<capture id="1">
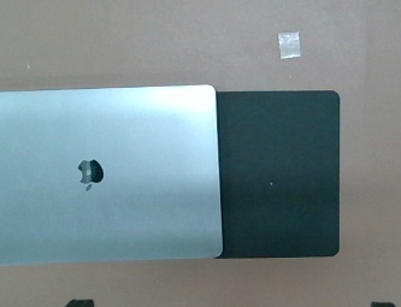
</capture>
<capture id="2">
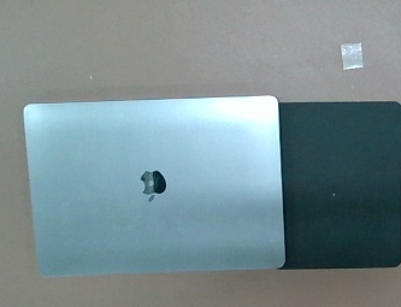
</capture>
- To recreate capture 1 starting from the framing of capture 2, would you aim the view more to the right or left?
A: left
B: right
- B: right
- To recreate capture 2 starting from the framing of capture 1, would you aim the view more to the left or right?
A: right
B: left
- B: left
